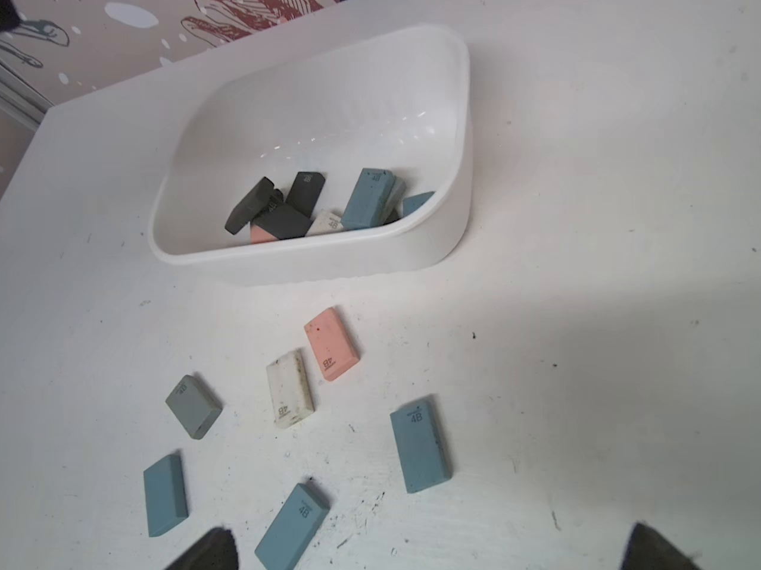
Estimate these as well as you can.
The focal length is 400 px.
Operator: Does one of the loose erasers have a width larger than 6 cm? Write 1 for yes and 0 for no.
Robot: 0
